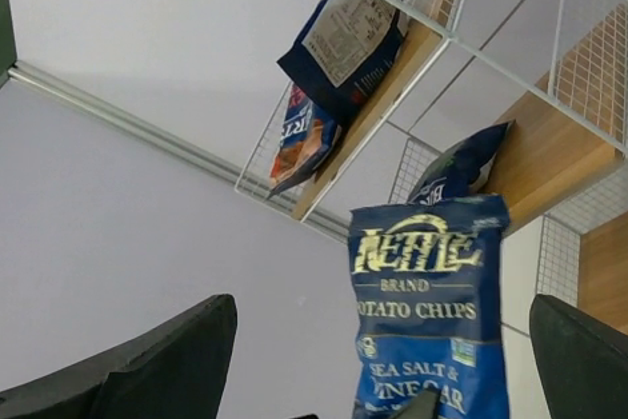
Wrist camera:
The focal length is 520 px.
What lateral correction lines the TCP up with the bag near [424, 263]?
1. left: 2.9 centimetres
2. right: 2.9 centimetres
2.
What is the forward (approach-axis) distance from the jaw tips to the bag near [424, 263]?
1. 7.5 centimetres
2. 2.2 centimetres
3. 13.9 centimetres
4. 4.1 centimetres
3.
